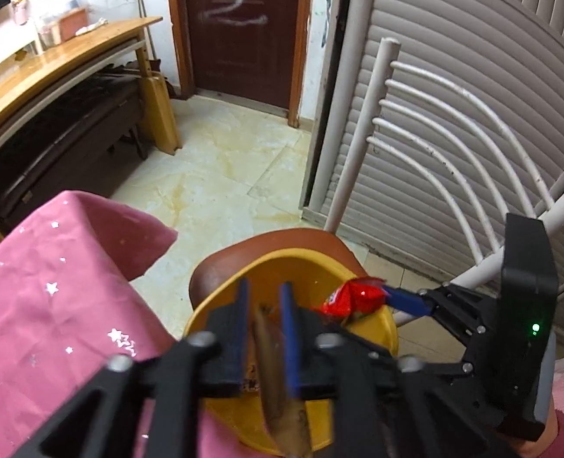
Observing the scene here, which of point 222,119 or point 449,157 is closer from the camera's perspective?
point 449,157

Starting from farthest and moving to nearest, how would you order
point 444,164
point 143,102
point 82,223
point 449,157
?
point 143,102 > point 449,157 > point 444,164 > point 82,223

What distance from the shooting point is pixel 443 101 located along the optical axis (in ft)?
1.620

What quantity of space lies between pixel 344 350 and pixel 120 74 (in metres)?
1.502

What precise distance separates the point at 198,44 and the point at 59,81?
1079 mm

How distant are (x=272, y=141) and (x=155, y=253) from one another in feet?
3.967

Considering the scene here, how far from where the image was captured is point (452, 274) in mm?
940

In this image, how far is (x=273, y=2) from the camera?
3.302 feet

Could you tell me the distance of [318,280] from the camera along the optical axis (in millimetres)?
351

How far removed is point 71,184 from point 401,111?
44.68 inches

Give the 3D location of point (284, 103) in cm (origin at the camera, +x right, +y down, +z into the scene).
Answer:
(2.2, -76.3, 150.4)

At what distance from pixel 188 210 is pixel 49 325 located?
1041 millimetres

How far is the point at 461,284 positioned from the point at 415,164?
0.197 meters

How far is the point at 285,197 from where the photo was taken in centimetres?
122.7

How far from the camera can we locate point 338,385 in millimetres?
64

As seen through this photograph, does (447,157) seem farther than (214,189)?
No

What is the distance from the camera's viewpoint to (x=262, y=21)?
3.676ft

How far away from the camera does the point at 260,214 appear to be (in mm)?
1162

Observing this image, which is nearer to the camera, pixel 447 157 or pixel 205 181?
pixel 447 157

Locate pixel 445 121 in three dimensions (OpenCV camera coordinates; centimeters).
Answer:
(41.2, -26.4, 54.2)

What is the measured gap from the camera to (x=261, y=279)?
33.8 centimetres

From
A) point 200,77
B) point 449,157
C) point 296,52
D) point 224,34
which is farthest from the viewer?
point 200,77

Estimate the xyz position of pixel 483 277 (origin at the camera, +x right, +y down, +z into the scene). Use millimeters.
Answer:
(281, 68, 290)
